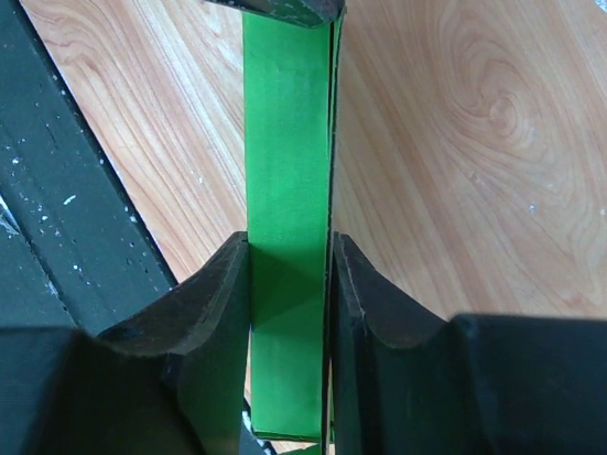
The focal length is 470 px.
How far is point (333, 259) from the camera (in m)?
0.119
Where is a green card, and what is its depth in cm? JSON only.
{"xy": [291, 55], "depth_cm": 11.6}
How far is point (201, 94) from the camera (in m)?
0.210
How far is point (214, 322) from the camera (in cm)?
8.0
